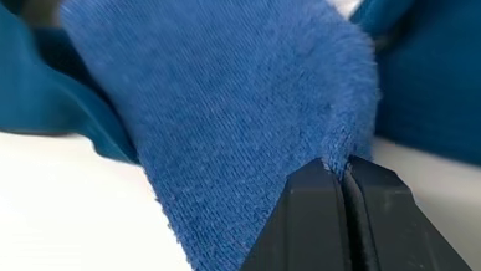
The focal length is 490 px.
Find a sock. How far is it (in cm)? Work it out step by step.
Pixel: (236, 80)
Edge pixels: (128, 130), (339, 17)
Apparent size = sqrt((339 - 128)^2 + (130 - 17)^2) = 239 px
Real size ≈ 7.1 cm
Distance from the camera = focal length * real size / apparent size = 490 * 7.1 / 239 = 14.6 cm
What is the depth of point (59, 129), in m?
0.170
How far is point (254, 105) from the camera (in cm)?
13.4
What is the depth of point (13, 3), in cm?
18.1
